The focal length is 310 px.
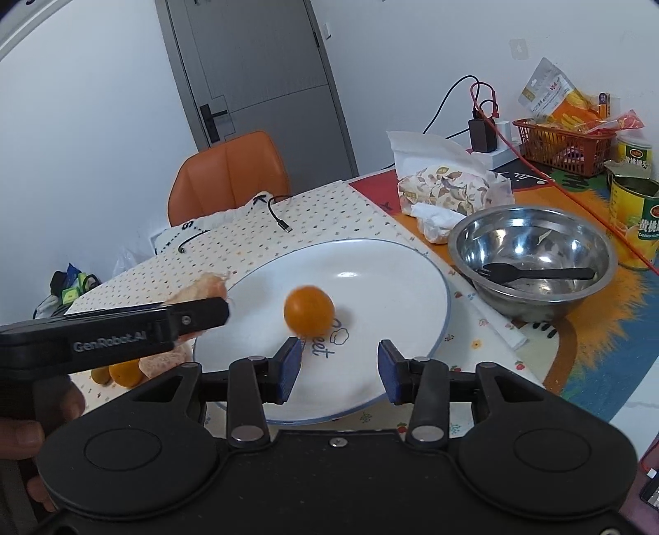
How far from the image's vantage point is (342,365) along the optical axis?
22.1 centimetres

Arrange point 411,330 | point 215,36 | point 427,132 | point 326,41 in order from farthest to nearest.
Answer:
point 326,41 → point 215,36 → point 427,132 → point 411,330

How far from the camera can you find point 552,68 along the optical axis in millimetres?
392

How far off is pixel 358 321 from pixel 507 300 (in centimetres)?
12.1

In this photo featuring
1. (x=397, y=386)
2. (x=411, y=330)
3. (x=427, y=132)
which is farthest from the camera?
(x=427, y=132)

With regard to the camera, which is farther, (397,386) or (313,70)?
(313,70)

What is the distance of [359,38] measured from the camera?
3.632 feet

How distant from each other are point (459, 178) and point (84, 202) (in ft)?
6.625

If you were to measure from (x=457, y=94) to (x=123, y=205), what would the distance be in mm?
1811

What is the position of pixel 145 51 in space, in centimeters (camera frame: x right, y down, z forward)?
(-109.8, -124.8, 113.8)

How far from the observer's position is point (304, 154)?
1750 millimetres

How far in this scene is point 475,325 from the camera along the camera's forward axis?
0.701 feet

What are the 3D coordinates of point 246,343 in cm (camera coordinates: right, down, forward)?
(-8.3, 6.4, 26.1)

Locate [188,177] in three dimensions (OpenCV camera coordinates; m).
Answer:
(-0.535, -0.332, 0.962)

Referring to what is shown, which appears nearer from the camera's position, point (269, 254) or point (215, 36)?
point (269, 254)

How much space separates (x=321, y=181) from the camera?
1.860 m

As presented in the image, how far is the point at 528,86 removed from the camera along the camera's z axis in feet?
1.564

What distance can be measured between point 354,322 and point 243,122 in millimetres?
1666

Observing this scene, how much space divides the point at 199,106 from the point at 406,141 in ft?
5.139

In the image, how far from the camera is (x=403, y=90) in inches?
40.53

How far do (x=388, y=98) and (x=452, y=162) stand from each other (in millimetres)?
1033

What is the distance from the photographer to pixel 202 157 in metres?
0.970
